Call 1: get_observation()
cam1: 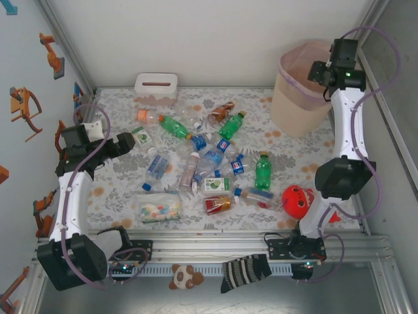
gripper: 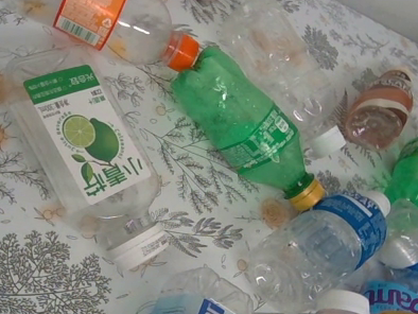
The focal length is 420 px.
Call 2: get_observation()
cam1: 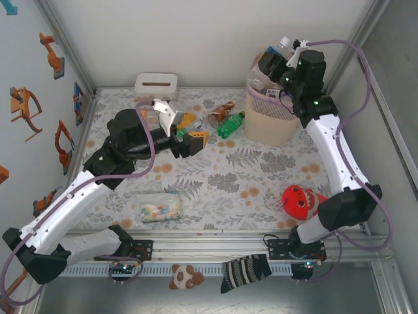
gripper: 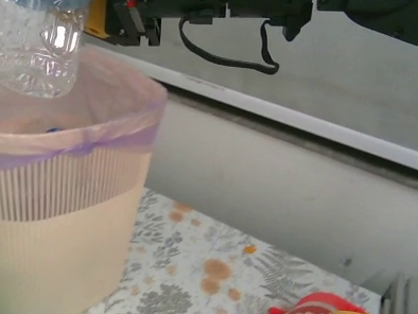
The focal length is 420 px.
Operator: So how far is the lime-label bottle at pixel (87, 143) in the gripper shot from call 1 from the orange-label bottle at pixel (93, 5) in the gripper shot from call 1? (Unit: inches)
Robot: 4.3
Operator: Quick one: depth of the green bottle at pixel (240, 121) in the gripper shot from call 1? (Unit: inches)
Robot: 13.6
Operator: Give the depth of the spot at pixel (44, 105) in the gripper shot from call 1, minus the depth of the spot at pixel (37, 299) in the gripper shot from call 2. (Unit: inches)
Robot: -8.2
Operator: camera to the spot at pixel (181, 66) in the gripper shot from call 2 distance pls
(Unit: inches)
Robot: 33.3
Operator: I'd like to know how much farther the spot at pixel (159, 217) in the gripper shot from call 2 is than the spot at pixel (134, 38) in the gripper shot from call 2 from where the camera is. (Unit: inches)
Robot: 17.3
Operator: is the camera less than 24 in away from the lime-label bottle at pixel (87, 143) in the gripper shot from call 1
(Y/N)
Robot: Y
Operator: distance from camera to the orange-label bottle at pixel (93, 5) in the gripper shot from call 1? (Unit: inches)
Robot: 11.9
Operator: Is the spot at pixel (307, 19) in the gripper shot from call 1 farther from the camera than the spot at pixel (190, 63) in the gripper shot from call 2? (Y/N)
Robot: N
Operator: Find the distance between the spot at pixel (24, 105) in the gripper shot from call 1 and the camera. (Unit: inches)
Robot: 10.3
